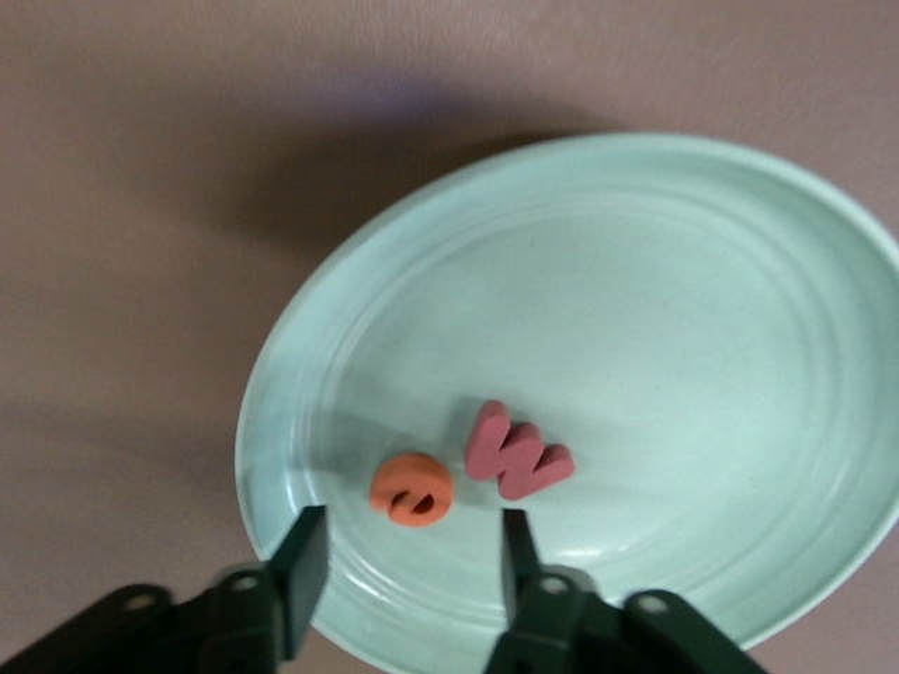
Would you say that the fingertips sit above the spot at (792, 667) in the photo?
yes
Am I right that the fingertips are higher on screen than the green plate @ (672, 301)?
no
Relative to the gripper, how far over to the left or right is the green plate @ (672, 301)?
right 2.9 in
